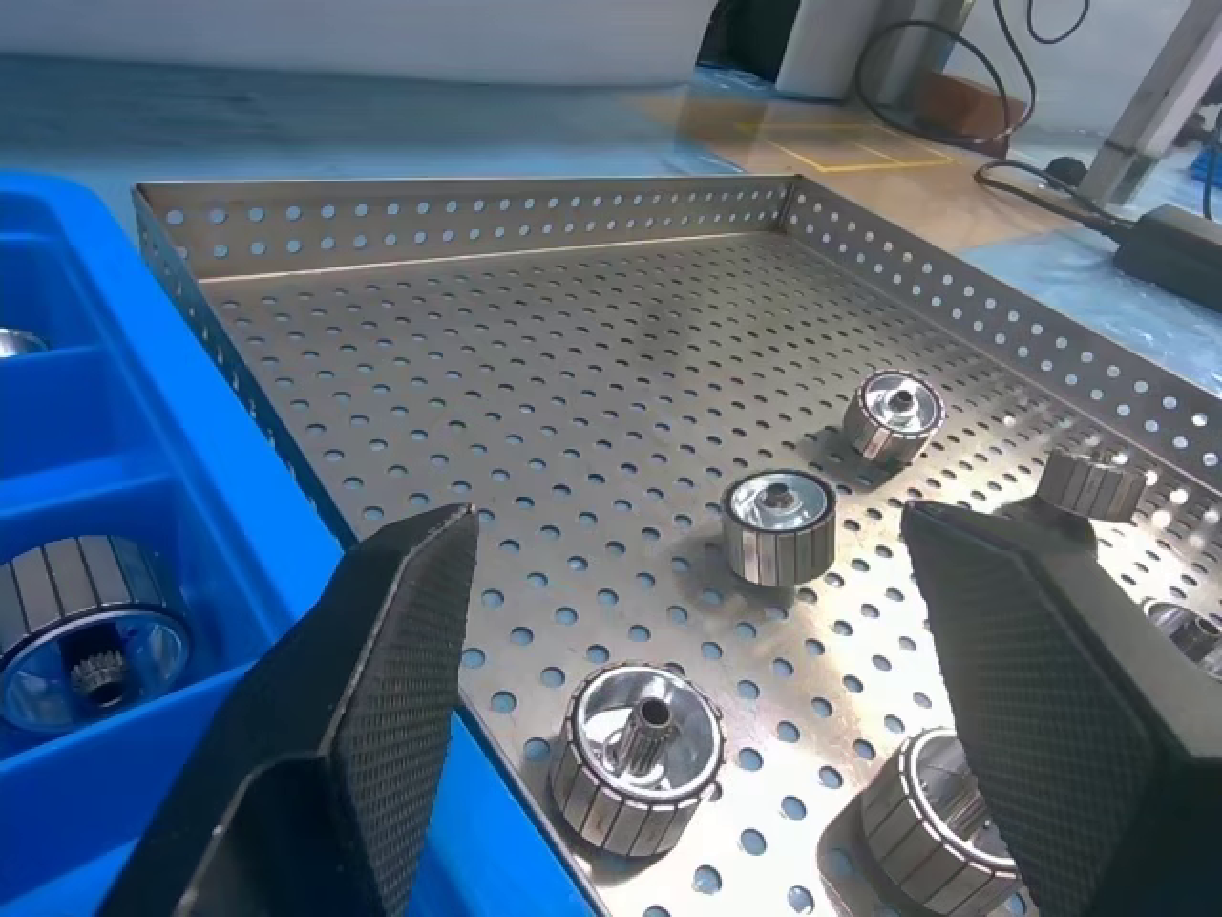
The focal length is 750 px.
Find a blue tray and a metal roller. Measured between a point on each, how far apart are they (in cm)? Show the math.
Blue tray: pixel (180, 495), depth: about 15.3 cm
Metal roller: pixel (638, 759), depth: about 15.7 cm
Difference in the image plane: about 11.0 cm
Depth difference = 15.7 - 15.3 = 0.4 cm
Total distance = sqrt(difference in the image plane^2 + depth difference^2) = sqrt(11.0^2 + 0.4^2) = 11.0 cm
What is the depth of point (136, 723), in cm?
11.9
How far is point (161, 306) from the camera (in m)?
0.178
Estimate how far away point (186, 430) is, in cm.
14.6
